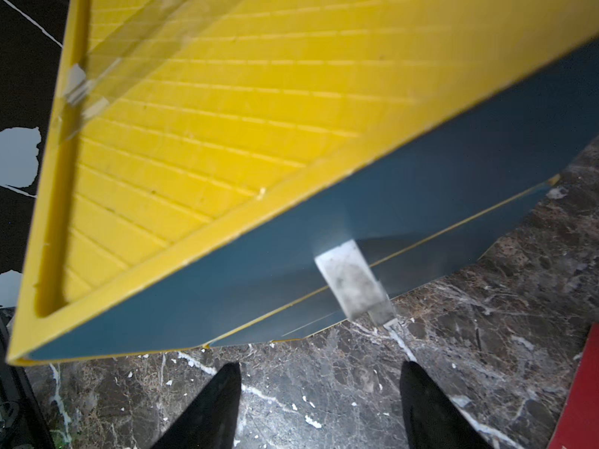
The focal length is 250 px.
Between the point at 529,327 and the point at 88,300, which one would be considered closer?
the point at 88,300

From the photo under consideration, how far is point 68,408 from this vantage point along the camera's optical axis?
1.189 feet

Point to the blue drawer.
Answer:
[388, 217]

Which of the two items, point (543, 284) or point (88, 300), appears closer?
point (88, 300)

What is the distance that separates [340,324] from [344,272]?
20.1cm

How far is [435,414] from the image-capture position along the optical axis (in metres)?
0.06

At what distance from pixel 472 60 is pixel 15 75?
0.64m

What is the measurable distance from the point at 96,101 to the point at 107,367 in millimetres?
381

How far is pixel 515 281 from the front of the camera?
21.0 centimetres

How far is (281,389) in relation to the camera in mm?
259

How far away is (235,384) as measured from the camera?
0.288 ft

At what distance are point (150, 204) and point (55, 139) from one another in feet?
0.22

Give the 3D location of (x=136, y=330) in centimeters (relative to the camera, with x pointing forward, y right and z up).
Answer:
(8.3, -5.2, -3.2)

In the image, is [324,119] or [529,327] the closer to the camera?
[324,119]

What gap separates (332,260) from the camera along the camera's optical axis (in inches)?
3.03

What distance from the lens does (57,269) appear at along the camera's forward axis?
0.09 m

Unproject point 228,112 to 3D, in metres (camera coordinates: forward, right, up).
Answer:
(0.080, -0.022, 0.032)

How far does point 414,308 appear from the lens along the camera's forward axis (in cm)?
23.4
